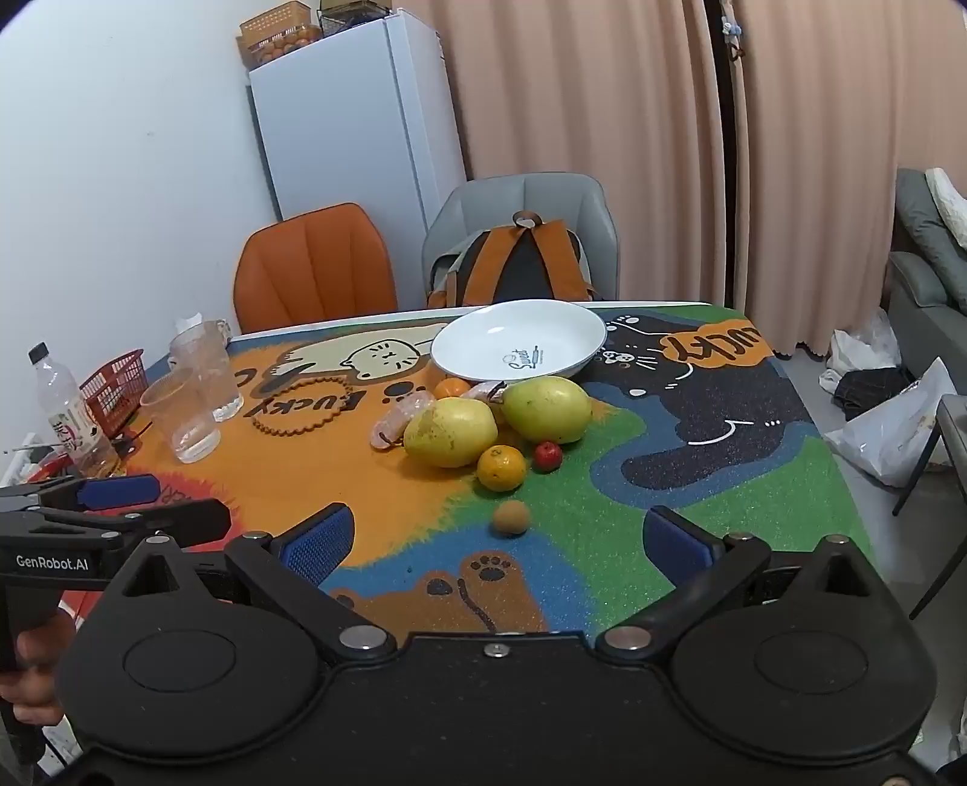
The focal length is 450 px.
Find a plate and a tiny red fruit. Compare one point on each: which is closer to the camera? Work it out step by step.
Plate: at (518, 339), depth ≈ 57.5 cm
Tiny red fruit: at (549, 454), depth ≈ 37.6 cm
Compare the depths: 37.6 < 57.5
Closer: tiny red fruit
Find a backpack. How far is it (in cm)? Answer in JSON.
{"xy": [532, 257], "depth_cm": 91.0}
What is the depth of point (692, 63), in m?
1.14
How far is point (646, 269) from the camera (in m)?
1.63
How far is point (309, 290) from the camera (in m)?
1.22
